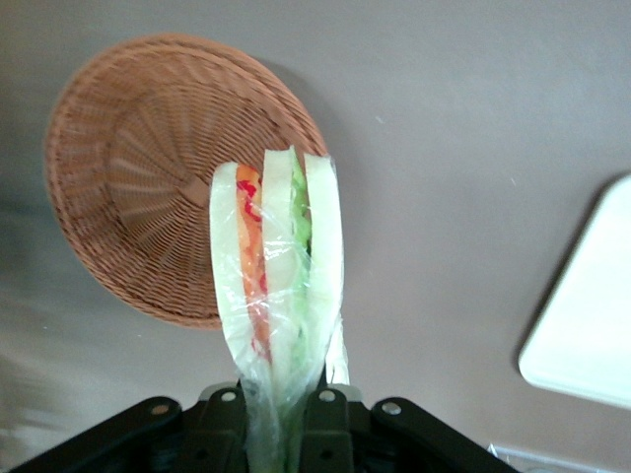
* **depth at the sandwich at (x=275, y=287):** 124 mm
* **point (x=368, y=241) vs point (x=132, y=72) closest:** point (x=132, y=72)
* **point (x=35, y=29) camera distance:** 381 mm
